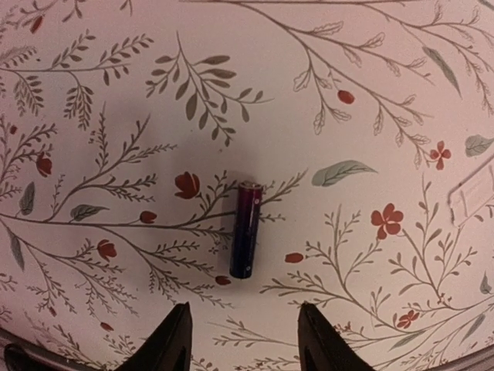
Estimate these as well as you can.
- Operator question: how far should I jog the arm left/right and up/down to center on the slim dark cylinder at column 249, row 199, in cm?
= 0.2 to the right; 3.6 up
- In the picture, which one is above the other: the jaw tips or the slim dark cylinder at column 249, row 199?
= the slim dark cylinder at column 249, row 199
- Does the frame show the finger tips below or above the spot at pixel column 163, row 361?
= above
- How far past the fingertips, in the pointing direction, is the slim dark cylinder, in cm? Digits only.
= 3.1
